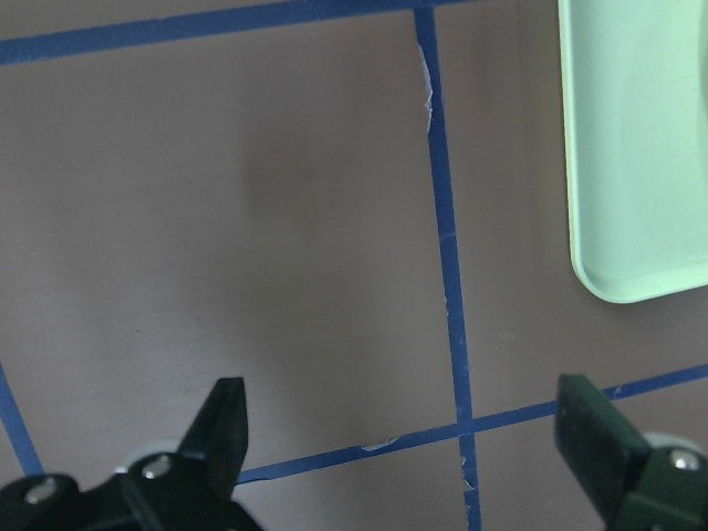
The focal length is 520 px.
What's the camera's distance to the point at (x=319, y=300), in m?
approx. 0.275 m
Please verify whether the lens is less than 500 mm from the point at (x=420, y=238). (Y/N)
Y
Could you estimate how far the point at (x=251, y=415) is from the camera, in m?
approx. 0.287 m
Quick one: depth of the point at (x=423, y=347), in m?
approx. 0.293 m
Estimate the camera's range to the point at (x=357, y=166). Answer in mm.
approx. 259 mm
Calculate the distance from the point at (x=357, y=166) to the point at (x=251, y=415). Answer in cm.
approx. 14.8 cm
